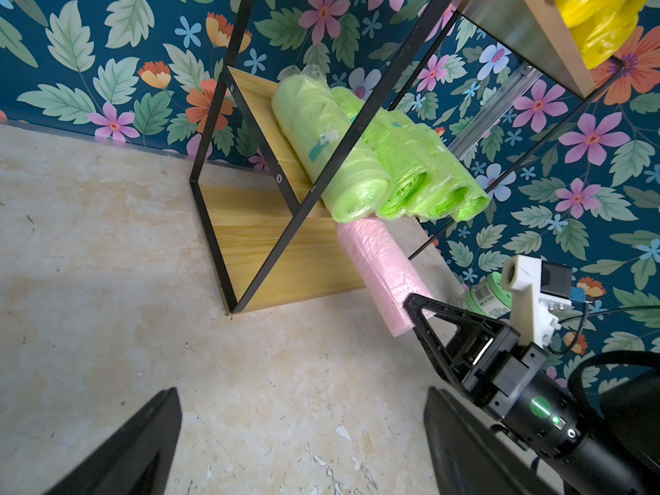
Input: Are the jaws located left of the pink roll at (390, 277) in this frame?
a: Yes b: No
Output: a
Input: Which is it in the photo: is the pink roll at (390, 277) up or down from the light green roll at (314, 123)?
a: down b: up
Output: a
